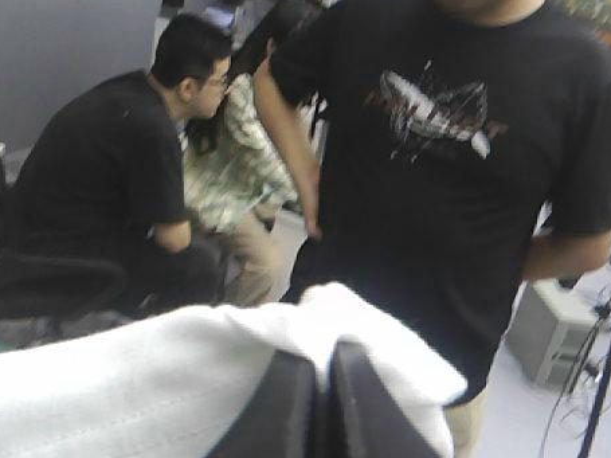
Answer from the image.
(1) In this photo, does the surface at (563, 449) lie less than 1 metre from the point the shot was taken from? Yes or no?
Solution: no
(2) How much distance lies between the surface at (10, 58) and the surface at (337, 266), point to point, in m? Just the number.
Solution: 2.54
(3) How far away from the viewer does the surface at (42, 282) sit, in m? Just the number.
Solution: 1.85
(4) Is the surface at (10, 58) more than 5.5 metres from where the picture was taken? Yes or no?
Solution: no
(5) Taking depth into account, what's the distance between the surface at (42, 282) and the surface at (563, 449), in m? Just the number.
Solution: 1.70
(6) Compared with the surface at (98, 71), is the surface at (296, 156) closer to the camera? Yes or no?
Solution: yes
(7) Can you estimate how far the surface at (296, 156) is from the surface at (579, 110), in m? Just the number.
Solution: 0.48
(8) What's the range from the camera to the surface at (337, 266), in m? Just the number.
Solution: 1.07
